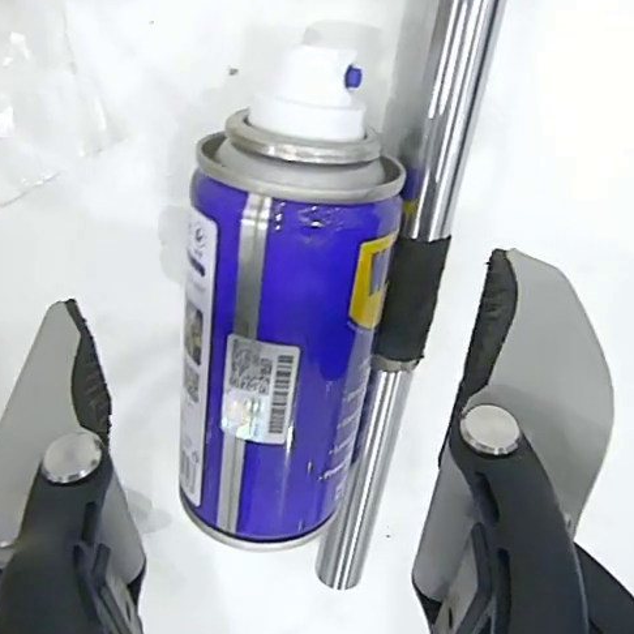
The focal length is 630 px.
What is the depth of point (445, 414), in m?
0.19
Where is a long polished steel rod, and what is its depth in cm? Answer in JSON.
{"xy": [467, 45], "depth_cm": 12.9}
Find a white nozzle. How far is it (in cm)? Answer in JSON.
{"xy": [308, 99], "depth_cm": 12.2}
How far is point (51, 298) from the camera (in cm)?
17.5
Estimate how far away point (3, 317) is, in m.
0.18
